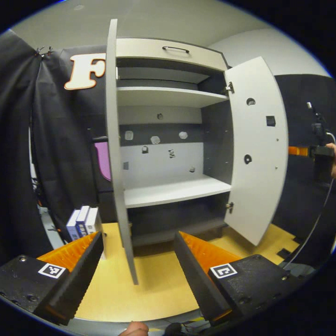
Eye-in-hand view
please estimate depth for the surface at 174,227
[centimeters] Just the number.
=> 64.1
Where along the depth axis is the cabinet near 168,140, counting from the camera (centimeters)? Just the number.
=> 78.5
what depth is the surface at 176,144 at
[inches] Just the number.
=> 31.7
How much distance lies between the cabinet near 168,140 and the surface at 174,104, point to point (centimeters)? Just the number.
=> 21.7
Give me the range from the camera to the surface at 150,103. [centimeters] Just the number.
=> 65.5
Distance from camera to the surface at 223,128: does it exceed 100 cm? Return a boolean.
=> false
